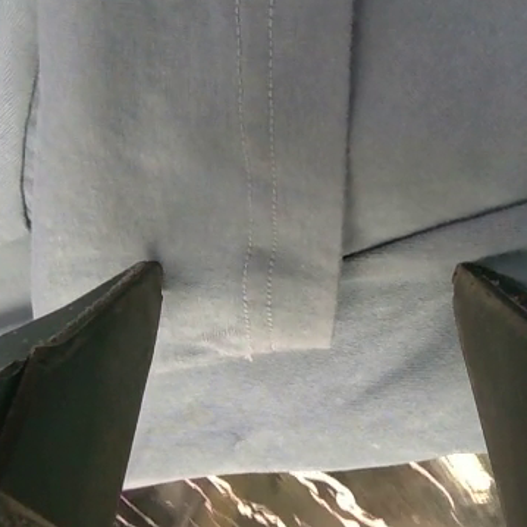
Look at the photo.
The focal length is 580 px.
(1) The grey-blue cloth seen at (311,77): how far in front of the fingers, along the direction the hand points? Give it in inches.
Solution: About 0.7 inches
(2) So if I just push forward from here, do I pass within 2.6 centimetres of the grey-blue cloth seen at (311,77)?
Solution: No
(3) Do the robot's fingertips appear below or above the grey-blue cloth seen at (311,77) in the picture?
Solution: Below
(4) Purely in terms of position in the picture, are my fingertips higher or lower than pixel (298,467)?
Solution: Higher
